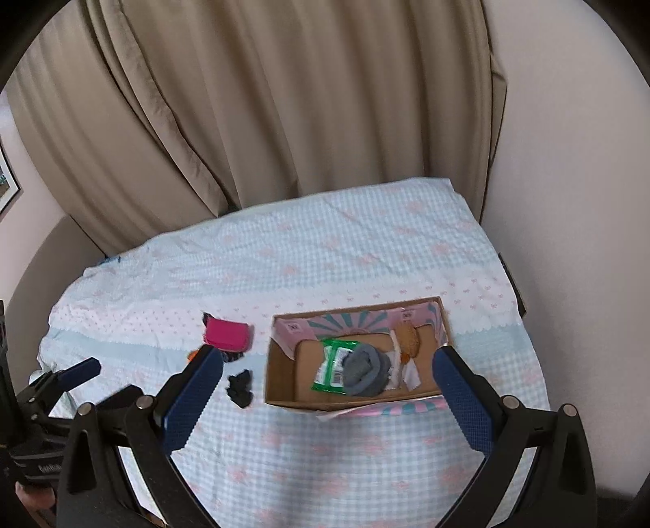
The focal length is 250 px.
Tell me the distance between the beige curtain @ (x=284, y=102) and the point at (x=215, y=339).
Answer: about 710 millimetres
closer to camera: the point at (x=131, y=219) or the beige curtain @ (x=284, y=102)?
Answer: the beige curtain @ (x=284, y=102)
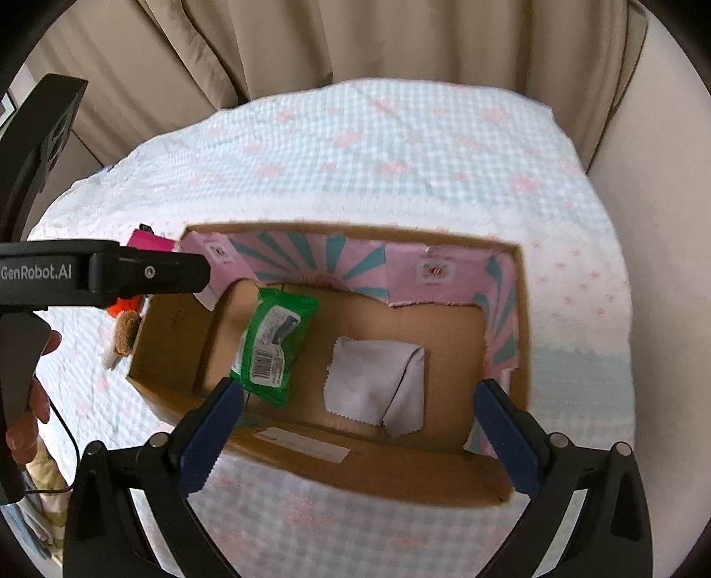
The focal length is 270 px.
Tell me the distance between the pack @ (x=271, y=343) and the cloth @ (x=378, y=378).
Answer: about 98 millimetres
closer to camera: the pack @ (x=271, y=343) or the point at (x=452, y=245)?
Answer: the point at (x=452, y=245)
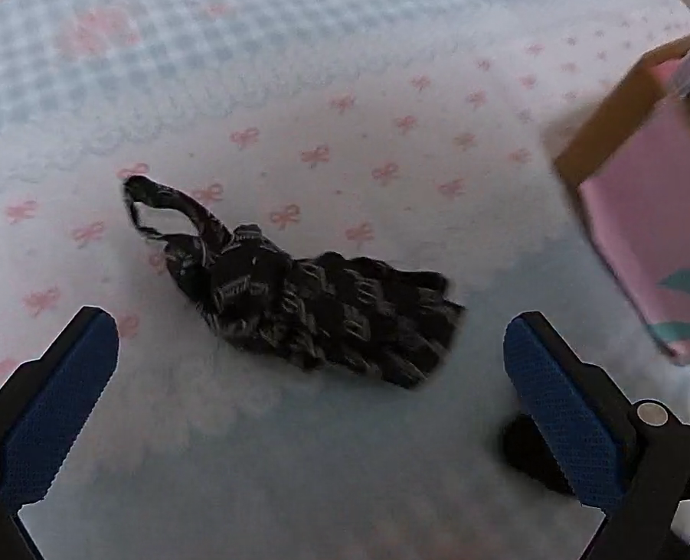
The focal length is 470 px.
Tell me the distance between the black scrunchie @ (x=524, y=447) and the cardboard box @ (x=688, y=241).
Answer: about 140 millimetres
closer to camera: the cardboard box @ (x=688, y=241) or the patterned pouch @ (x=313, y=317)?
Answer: the patterned pouch
